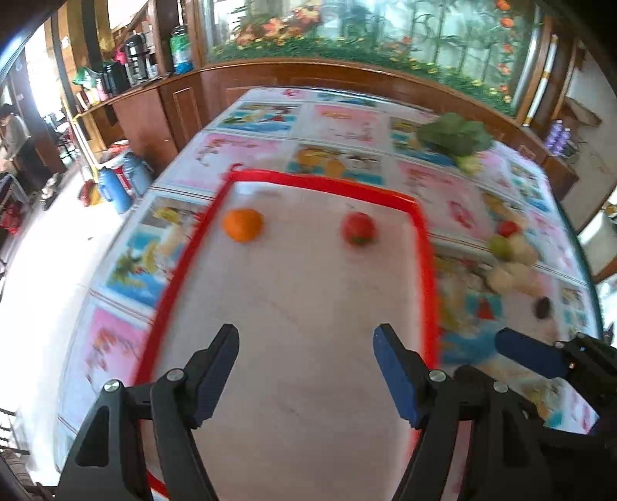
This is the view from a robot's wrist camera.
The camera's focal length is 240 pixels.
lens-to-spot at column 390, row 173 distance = 282 millimetres
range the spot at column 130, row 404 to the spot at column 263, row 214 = 202 millimetres
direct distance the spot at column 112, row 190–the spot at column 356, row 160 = 1560 millimetres
